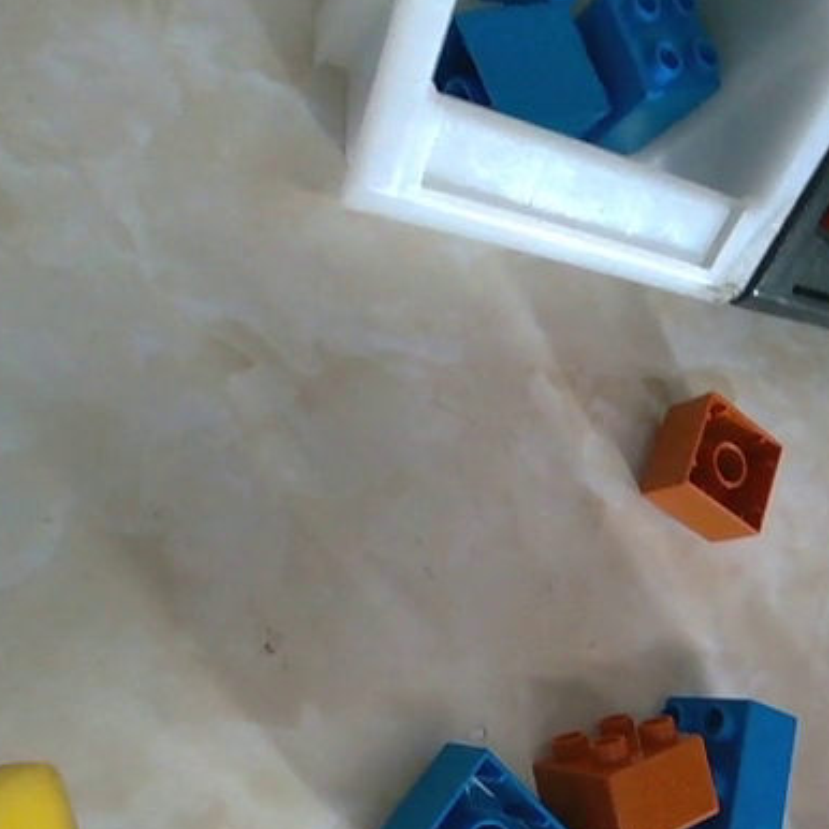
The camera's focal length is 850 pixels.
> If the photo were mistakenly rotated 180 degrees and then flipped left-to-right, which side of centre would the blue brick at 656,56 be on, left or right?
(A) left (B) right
B
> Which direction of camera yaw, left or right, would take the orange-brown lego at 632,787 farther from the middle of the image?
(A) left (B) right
A
